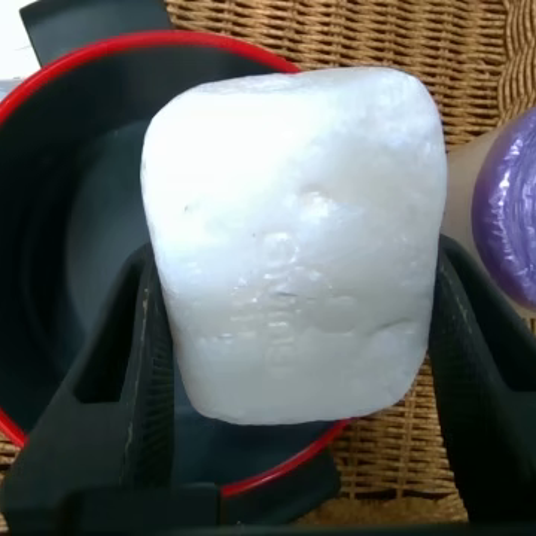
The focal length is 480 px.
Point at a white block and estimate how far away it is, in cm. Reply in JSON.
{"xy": [297, 161], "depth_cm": 9.3}
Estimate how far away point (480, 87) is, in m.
0.259
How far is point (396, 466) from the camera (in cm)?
23.1
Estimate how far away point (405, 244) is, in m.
0.103
